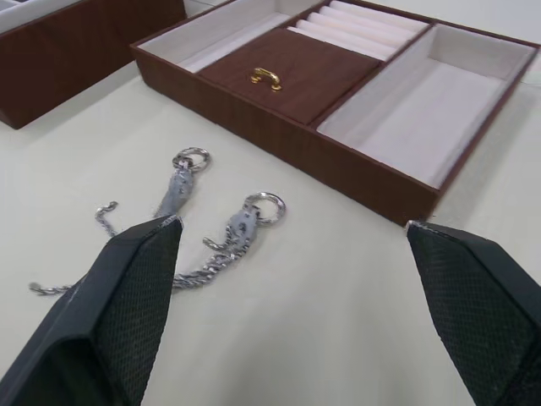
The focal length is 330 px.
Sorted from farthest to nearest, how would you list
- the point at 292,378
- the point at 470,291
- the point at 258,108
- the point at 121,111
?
the point at 121,111 > the point at 258,108 > the point at 292,378 > the point at 470,291

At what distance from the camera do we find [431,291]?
8.9 centimetres

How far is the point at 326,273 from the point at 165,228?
0.078m

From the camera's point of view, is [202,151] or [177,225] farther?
[202,151]

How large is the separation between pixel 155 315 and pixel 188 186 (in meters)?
0.101

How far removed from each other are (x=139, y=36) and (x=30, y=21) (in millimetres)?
80

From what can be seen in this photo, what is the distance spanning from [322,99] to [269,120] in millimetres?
30

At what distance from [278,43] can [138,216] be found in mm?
140

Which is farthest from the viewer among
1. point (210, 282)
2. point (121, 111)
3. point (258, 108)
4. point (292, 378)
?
point (121, 111)

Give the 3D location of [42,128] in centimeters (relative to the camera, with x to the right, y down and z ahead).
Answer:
(-15.0, -4.9, 21.5)

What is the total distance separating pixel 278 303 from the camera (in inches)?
5.28

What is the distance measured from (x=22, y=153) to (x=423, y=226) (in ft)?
0.744

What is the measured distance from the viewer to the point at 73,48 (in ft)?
0.720

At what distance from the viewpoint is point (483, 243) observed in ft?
0.244

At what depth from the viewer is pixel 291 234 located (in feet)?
0.509

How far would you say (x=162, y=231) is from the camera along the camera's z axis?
0.283 ft

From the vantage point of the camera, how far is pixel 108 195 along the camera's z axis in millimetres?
175

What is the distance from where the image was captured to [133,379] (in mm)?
66

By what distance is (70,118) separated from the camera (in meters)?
0.220

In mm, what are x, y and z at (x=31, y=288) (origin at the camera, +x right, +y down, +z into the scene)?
(-104, 37, 143)

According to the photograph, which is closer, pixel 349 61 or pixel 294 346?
pixel 294 346

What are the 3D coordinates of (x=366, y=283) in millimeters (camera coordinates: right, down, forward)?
(40, 33, 136)

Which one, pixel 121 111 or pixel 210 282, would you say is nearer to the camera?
pixel 210 282
